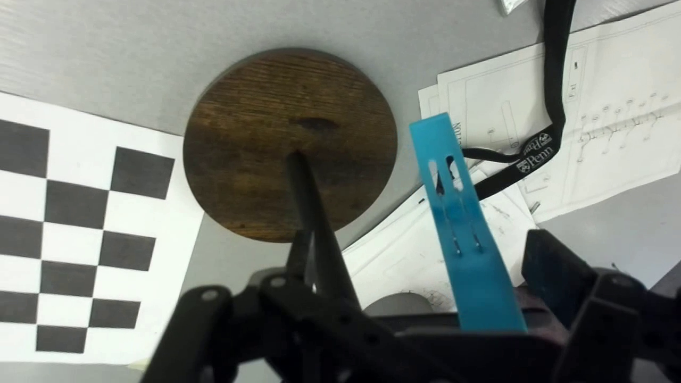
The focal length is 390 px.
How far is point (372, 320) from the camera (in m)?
0.09
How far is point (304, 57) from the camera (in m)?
0.26
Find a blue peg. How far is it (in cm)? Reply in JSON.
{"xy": [470, 255], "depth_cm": 15.9}
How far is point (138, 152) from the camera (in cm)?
28.2
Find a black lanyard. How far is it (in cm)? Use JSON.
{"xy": [556, 79], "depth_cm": 32.7}
